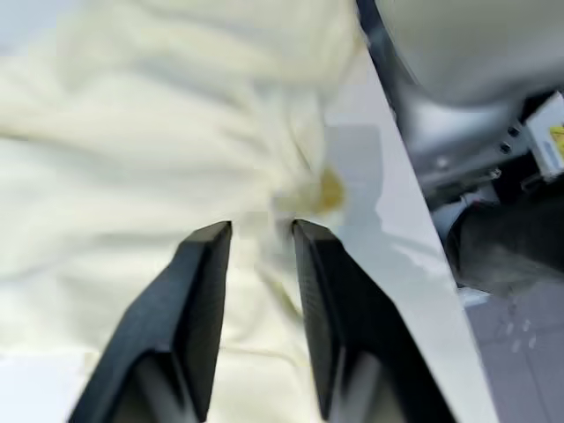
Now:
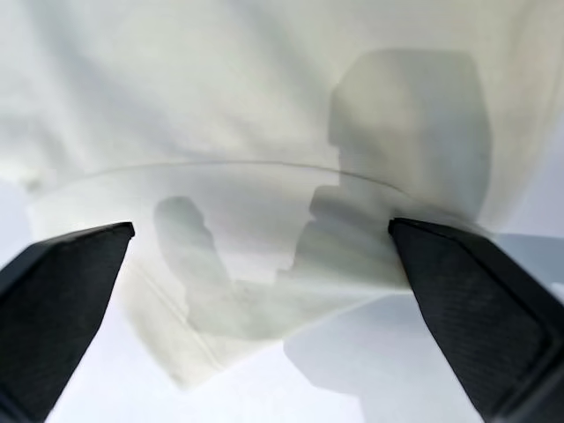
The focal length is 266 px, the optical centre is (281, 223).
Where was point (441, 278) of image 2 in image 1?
on the gripper
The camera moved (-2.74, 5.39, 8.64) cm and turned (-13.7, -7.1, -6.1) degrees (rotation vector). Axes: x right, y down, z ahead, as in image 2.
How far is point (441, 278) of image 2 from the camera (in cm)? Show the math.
Same point in image 1: it moves with the camera, so can't triangulate
Depth ≈ 6.9 cm
